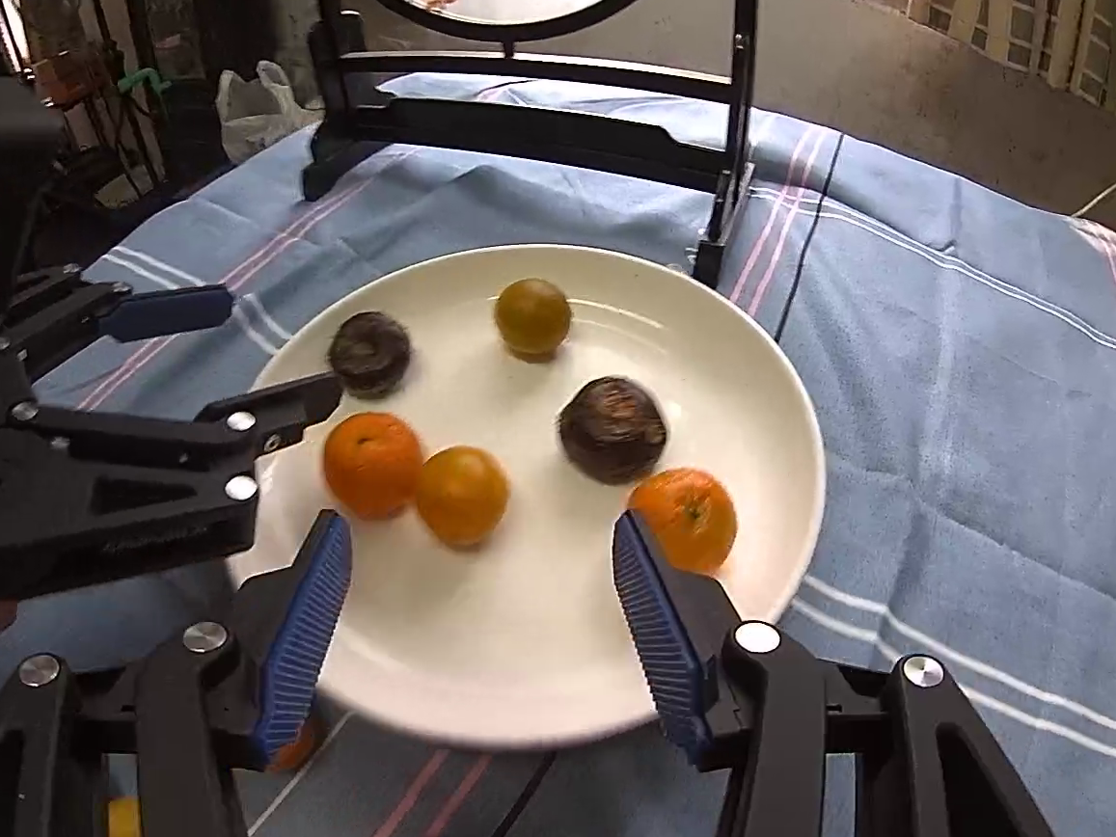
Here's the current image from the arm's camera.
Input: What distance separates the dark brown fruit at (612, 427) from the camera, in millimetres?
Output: 239 mm
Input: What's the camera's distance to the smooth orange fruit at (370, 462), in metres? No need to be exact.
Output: 0.23 m
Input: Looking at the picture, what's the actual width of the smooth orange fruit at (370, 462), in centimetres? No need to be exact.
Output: 4 cm
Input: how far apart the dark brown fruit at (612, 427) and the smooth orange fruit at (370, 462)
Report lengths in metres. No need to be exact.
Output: 0.10 m
